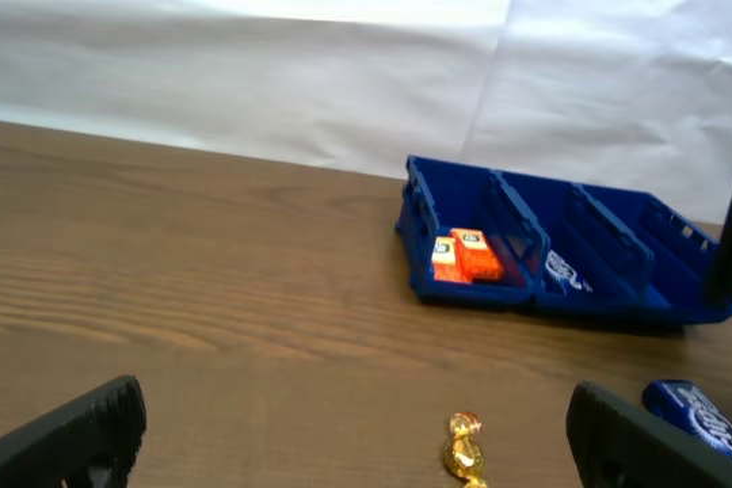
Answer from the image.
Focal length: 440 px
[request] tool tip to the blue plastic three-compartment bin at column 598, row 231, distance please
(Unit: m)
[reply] 0.427 meters
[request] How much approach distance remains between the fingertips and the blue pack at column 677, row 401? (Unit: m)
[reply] 0.173 meters
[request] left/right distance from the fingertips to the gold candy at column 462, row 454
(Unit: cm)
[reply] 6.2 centimeters right
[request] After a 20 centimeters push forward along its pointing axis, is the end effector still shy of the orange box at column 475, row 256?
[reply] yes
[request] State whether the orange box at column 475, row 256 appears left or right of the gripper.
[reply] right
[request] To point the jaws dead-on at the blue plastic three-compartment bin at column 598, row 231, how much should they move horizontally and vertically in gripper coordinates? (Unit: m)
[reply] 0.230 meters right, 0.109 meters down
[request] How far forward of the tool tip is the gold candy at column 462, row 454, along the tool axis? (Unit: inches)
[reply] 4.3 inches
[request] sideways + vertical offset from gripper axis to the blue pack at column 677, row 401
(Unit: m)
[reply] 0.226 meters right, 0.166 meters down
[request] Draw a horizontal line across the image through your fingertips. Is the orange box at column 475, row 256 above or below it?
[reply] above
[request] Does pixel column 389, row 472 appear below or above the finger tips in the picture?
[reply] below
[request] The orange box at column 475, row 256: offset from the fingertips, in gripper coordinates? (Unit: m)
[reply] 0.099 meters right, 0.116 meters down, 0.294 meters forward
